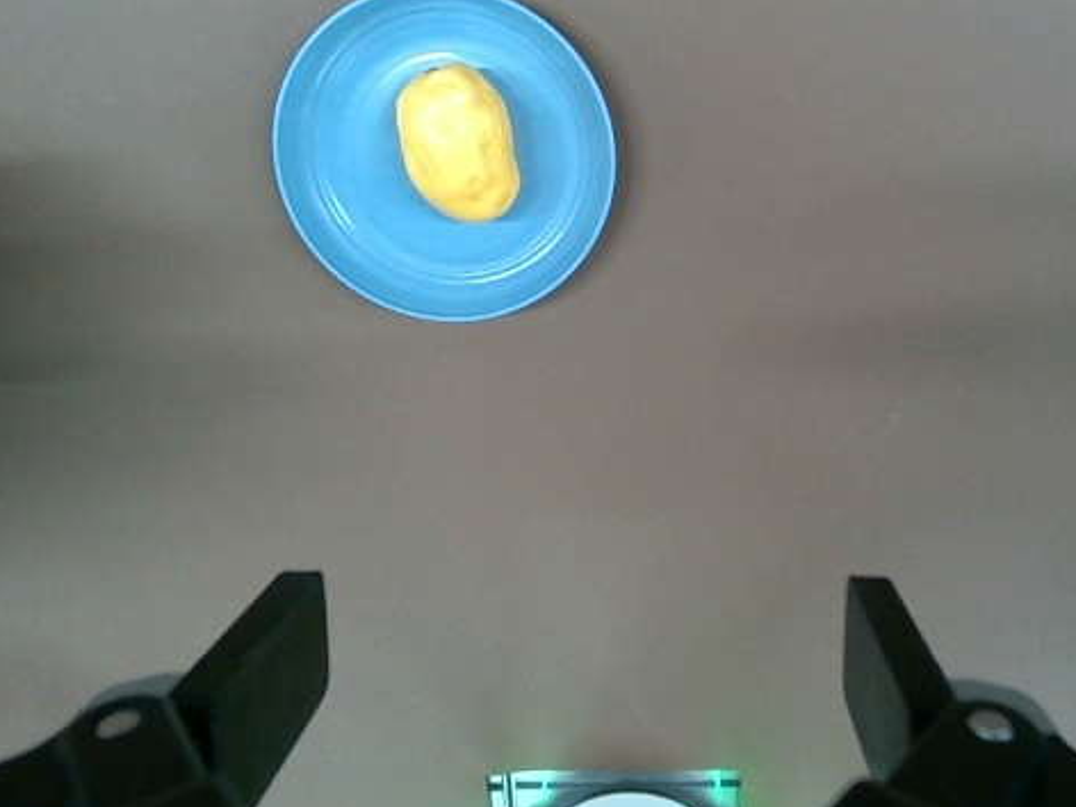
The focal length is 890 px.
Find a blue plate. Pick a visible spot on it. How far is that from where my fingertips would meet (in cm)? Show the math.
Where the fingertips would meet: at (595, 596), depth: about 16.4 cm
Blue plate: at (416, 261), depth: about 54.4 cm
Ahead = object depth - fingertip depth = 54.4 - 16.4 = 38.0 cm
Right of the fingertips: about -13.5 cm
Down from the fingertips: about -6.8 cm
Straight-line distance = sqrt(ahead^2 + right^2 + down^2) = sqrt(38.0^2 + (-13.5)^2 + (-6.8)^2) = 40.9 cm
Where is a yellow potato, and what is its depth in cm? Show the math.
Location: (457, 144)
Edges: (442, 66), (473, 220)
Span in the image = sqrt((473 - 442)^2 + (220 - 66)^2) = 157 px
Real span: about 8.7 cm
Distance = focal length * real span / span in the image = 890 * 8.7 / 157 = 49.3 cm
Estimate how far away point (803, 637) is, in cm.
63.6
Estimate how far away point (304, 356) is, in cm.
57.4
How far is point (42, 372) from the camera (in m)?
0.58
